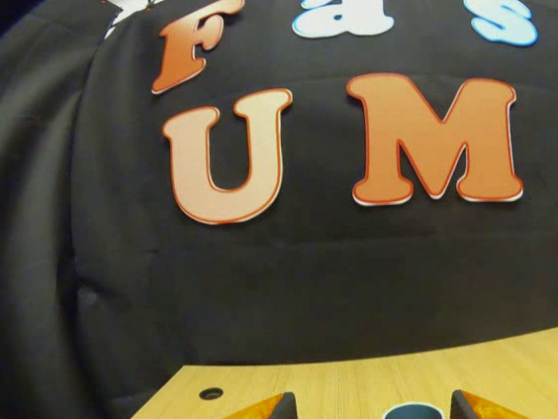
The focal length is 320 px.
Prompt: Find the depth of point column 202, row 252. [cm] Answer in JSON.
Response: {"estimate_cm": 69.5}

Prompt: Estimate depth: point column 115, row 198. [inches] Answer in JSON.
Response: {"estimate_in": 28.4}

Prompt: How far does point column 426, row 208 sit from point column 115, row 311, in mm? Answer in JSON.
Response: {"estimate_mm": 767}

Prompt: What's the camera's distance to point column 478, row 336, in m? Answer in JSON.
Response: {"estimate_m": 0.560}

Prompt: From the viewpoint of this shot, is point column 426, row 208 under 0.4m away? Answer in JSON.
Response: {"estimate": false}

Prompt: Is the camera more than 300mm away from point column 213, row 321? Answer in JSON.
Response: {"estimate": true}

